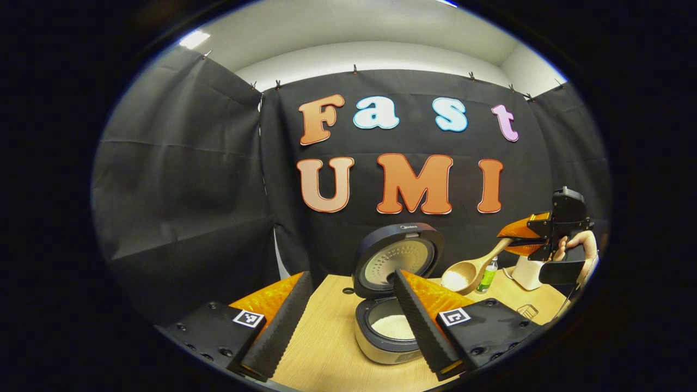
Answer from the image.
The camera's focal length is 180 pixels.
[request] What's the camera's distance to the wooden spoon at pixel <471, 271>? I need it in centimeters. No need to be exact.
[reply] Roughly 22 cm.
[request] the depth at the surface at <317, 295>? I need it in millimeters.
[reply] Roughly 628 mm.
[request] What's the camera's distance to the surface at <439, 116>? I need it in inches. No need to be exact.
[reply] Roughly 27 in.
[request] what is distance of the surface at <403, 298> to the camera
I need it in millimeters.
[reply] Roughly 112 mm.
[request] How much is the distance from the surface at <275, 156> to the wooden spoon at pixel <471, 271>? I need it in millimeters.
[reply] Roughly 1033 mm.
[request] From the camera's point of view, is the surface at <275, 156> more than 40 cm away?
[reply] Yep.
